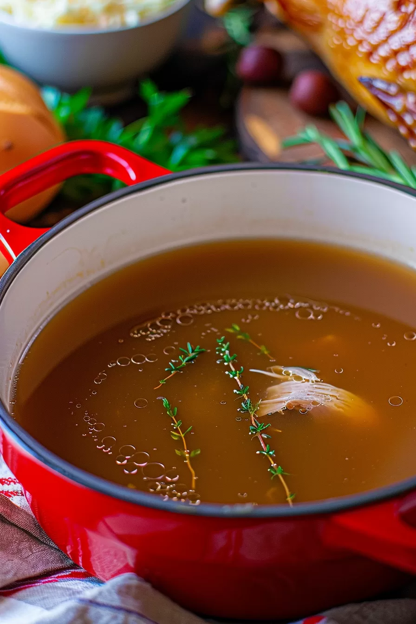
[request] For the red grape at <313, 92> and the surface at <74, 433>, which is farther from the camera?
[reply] red grape at <313, 92>
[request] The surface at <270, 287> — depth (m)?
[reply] 0.503
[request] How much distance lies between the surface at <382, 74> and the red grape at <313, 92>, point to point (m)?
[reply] 0.089
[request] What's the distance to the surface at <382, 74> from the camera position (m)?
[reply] 0.576
